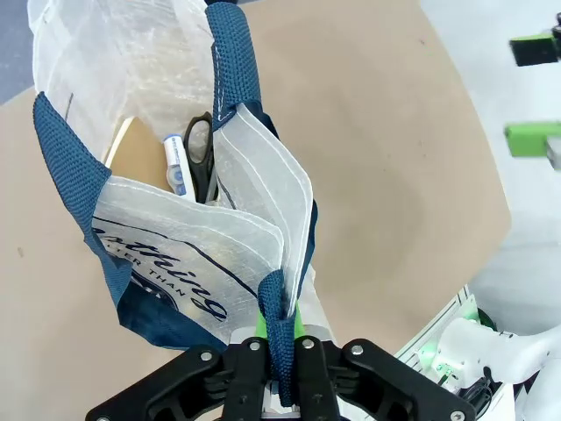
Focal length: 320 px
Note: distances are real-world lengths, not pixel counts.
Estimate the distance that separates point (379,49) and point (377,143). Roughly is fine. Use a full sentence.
The estimated distance from point (377,143) to point (379,49) is 0.17 m.
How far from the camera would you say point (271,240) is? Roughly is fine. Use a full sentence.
Point (271,240) lies at roughly 0.12 m from the camera.
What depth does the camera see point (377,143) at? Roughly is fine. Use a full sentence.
The distance between the camera and point (377,143) comes out to 0.46 m.
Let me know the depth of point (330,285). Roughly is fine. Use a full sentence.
In this image, the depth of point (330,285) is roughly 0.42 m.
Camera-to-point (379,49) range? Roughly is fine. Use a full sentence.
In camera coordinates, point (379,49) has a depth of 0.47 m.
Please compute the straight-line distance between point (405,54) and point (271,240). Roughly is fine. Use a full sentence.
The distance from point (405,54) to point (271,240) is 0.53 m.
